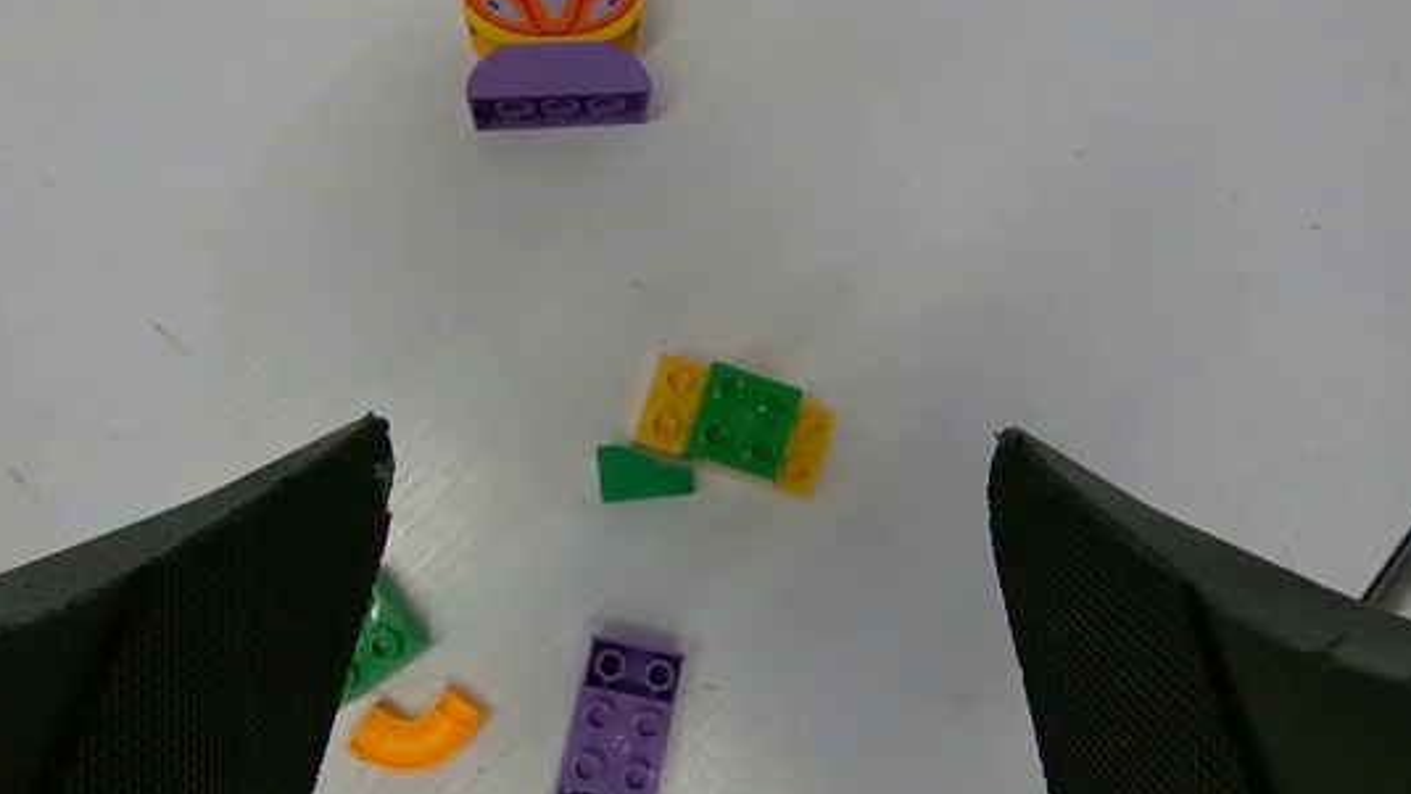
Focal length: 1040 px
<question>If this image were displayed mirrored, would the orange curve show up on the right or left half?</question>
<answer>right</answer>
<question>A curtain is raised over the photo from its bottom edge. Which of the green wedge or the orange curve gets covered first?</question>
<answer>the orange curve</answer>
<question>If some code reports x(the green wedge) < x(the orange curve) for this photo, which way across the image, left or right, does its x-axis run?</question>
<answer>left</answer>
